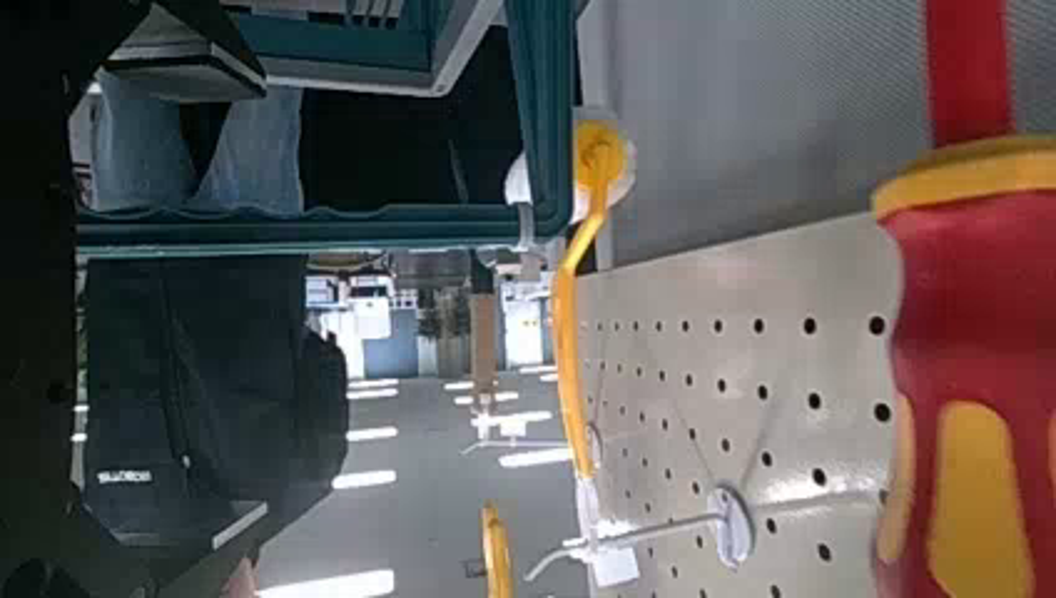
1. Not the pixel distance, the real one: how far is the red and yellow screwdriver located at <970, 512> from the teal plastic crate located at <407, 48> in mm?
319 mm.
